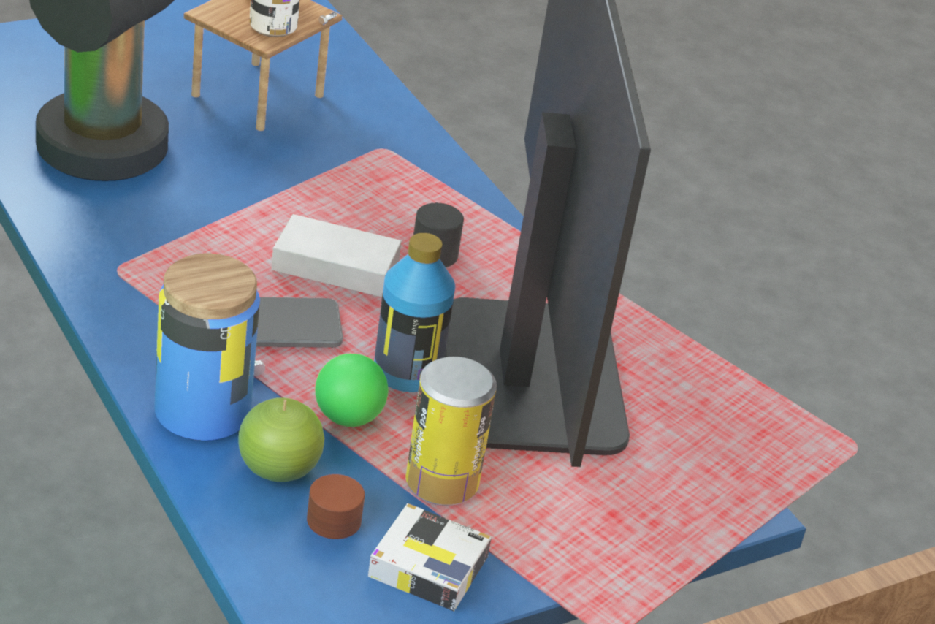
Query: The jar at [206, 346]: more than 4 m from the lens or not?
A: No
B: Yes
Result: A: No
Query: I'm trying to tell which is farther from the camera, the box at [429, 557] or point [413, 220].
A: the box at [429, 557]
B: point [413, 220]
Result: B: point [413, 220]
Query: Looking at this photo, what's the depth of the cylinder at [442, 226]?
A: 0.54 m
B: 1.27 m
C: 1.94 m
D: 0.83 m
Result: C: 1.94 m
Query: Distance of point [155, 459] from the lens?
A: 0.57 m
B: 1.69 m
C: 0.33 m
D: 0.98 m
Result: B: 1.69 m
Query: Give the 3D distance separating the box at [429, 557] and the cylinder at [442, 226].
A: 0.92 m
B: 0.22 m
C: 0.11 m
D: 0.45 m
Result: D: 0.45 m
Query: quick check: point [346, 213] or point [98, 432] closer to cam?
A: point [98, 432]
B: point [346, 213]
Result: B: point [346, 213]
